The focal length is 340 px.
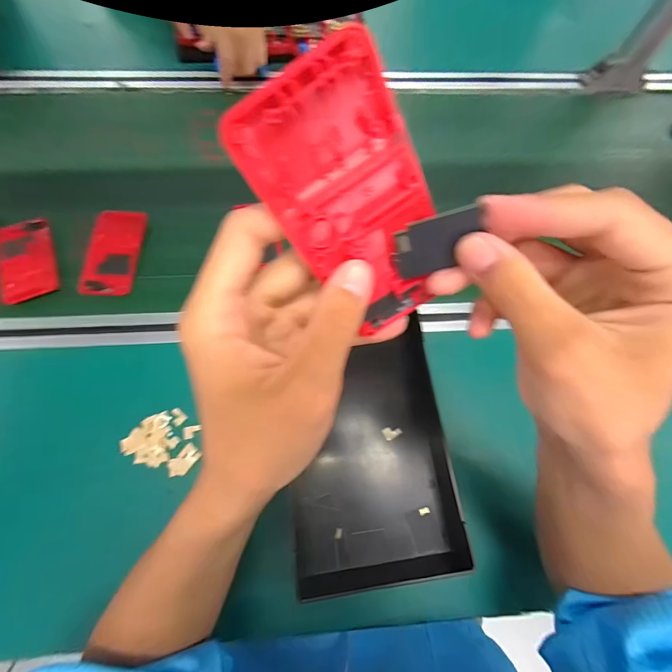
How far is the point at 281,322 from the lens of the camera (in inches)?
7.15

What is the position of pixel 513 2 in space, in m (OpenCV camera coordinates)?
(0.419, -0.789, 0.803)

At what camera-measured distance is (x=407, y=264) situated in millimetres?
164

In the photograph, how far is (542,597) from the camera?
1.090 feet

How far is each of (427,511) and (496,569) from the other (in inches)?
3.88

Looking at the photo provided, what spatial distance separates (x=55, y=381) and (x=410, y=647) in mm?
704

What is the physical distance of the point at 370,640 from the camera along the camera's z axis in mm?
360

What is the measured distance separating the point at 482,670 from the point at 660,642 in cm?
25.1

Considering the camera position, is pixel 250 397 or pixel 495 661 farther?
pixel 495 661

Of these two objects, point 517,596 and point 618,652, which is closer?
point 618,652

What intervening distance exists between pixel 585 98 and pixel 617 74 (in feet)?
0.183

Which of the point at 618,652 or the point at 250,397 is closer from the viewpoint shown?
the point at 250,397

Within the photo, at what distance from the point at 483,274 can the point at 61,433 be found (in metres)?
0.783

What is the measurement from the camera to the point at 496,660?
0.407 meters

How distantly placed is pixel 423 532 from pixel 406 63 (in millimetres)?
1138

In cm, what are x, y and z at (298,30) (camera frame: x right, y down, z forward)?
(-6.6, -53.6, 59.6)

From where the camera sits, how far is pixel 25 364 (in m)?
0.591

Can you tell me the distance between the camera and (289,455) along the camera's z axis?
14.8 centimetres

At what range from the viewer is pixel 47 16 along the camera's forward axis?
28.41 inches

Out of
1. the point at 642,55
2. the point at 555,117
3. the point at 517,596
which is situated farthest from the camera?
the point at 555,117

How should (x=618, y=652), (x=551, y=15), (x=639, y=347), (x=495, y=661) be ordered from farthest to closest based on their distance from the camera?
(x=551, y=15) > (x=495, y=661) > (x=618, y=652) > (x=639, y=347)

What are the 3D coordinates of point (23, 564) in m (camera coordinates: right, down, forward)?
(-0.518, 0.379, 0.563)

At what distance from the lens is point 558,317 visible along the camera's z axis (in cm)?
14.0
